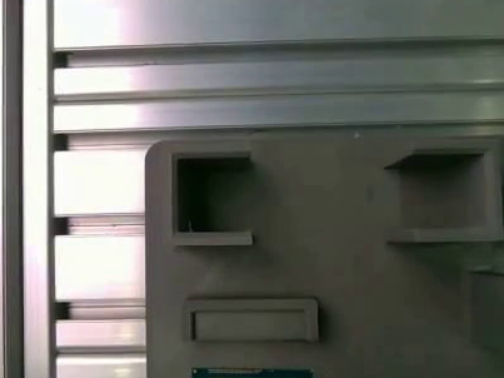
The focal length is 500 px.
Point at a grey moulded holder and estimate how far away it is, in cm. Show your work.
Position in the image: (447, 185)
Edges: (443, 142), (445, 242)
Size in the image = √((445 − 443)² + (242 − 142)²) = 100 px
Actual size ≈ 3.8 cm
Depth = focal length × actual size ÷ size in the image = 500 × 3.8 ÷ 100 = 19.0 cm
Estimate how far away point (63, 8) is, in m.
0.239
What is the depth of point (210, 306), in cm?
21.4
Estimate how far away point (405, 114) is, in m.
0.232
